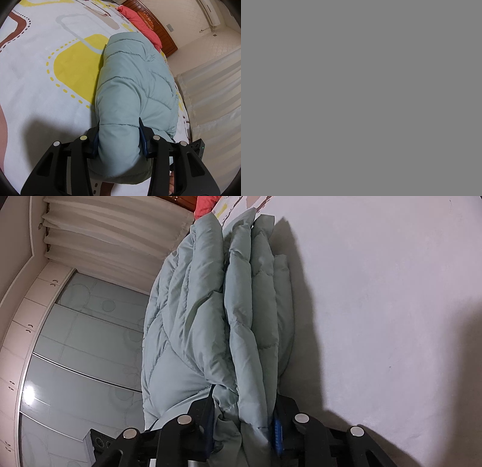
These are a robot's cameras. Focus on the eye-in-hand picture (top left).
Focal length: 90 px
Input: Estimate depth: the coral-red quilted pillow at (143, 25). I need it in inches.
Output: 37.6 inches
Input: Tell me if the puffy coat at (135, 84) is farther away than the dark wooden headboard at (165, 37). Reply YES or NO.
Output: NO
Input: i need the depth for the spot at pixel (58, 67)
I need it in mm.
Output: 103 millimeters
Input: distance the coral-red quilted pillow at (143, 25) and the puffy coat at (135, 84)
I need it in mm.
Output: 1316 millimeters
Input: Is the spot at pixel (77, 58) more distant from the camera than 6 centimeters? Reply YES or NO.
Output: YES
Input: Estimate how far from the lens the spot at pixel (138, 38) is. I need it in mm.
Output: 159 millimeters
